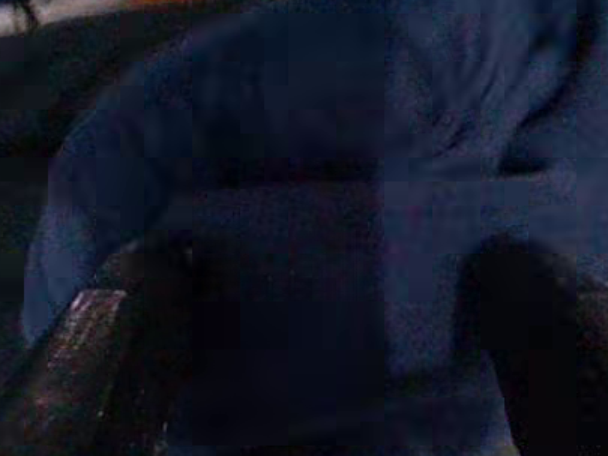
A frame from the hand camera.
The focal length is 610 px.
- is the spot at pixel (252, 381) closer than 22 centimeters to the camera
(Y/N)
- Y
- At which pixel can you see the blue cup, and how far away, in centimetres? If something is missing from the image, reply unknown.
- unknown
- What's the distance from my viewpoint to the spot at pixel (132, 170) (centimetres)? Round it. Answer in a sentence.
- Relative to the camera, the spot at pixel (132, 170) sits at a depth of 10 centimeters.
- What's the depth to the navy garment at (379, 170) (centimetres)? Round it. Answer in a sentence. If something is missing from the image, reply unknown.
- The camera sees the navy garment at (379, 170) at a depth of 9 centimeters.
